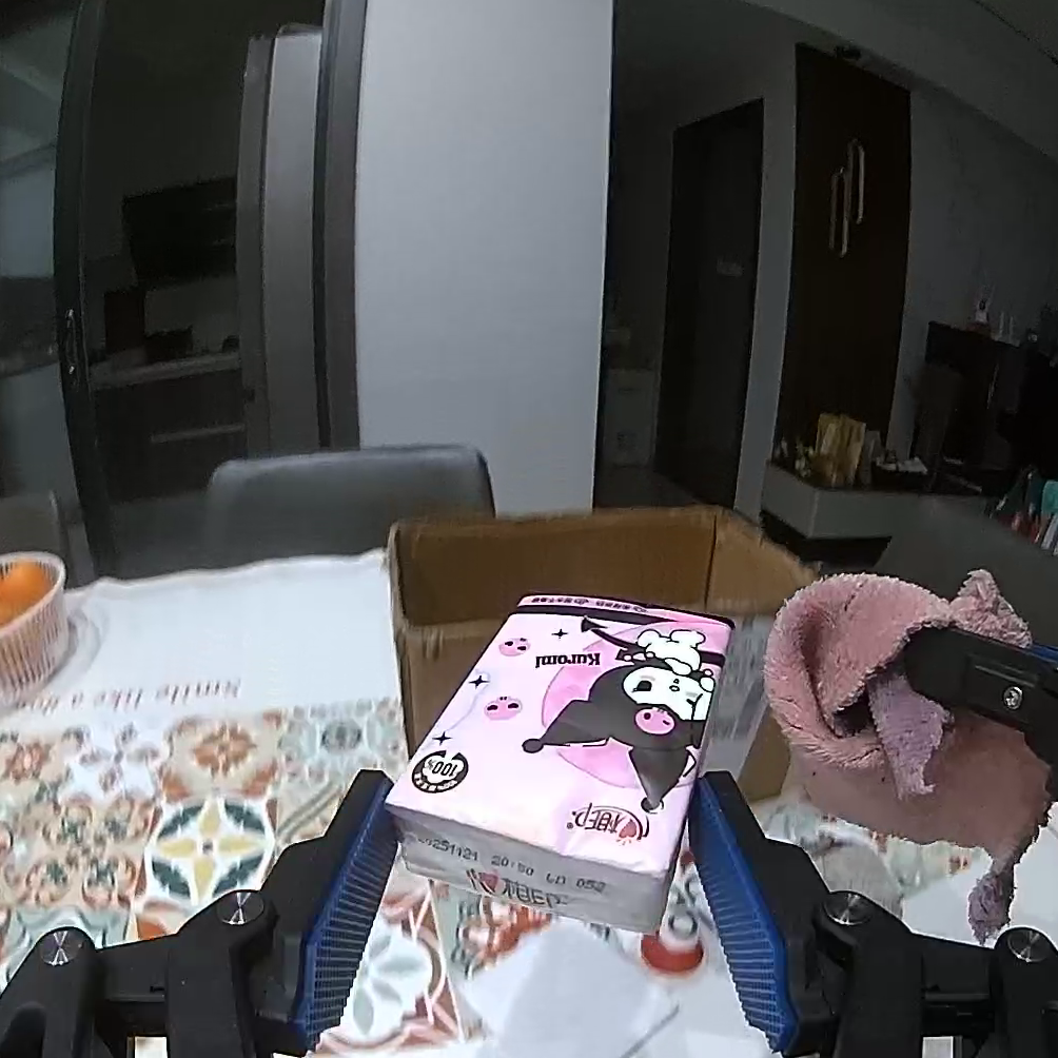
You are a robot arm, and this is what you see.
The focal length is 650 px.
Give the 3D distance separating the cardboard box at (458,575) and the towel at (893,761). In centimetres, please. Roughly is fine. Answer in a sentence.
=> Taking depth into account, the cardboard box at (458,575) and the towel at (893,761) are 32 cm apart.
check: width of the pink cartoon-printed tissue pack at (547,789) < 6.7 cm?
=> Yes.
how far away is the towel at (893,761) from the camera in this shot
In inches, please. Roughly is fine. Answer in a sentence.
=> The towel at (893,761) appears at a camera distance of 6 in.
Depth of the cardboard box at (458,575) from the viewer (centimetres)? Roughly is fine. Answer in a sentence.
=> The camera sees the cardboard box at (458,575) at a depth of 43 cm.
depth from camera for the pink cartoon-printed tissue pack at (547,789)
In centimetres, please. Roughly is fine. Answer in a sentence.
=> The range from the camera to the pink cartoon-printed tissue pack at (547,789) is 11 cm.
